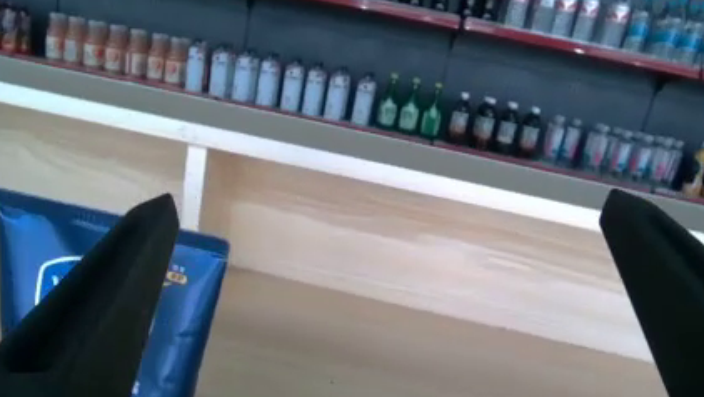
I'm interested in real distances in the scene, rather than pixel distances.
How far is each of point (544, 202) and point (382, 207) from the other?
15.6 cm

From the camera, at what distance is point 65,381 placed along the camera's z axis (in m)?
0.073

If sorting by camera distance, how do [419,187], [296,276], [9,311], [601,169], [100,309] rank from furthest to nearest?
[601,169]
[296,276]
[419,187]
[9,311]
[100,309]

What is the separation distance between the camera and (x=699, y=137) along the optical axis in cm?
188.7

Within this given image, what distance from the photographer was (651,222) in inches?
4.28

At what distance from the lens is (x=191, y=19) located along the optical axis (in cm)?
207.0

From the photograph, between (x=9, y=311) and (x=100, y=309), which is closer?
(x=100, y=309)

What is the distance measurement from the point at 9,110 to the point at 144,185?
0.511 feet

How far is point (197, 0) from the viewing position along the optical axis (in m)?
2.044

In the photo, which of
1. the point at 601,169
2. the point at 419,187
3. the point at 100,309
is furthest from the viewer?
the point at 601,169

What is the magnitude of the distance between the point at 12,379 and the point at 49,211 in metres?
0.140

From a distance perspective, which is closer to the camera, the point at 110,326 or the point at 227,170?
the point at 110,326

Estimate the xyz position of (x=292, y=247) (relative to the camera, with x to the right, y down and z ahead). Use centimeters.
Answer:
(-6.2, 5.2, 56.7)

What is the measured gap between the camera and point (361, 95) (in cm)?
192.9

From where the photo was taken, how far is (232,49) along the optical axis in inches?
81.92

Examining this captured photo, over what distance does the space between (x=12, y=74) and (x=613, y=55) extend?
1.657 meters

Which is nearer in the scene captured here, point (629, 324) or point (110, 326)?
point (110, 326)

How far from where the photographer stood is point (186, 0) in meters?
2.049

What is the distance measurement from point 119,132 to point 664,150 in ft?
5.392

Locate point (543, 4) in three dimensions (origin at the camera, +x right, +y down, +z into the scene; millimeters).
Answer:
(586, -594, 1706)

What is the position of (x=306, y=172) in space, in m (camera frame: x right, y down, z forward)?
(-0.046, -0.025, 0.548)

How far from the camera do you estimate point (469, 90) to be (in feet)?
6.462

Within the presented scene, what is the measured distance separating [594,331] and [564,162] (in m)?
1.334
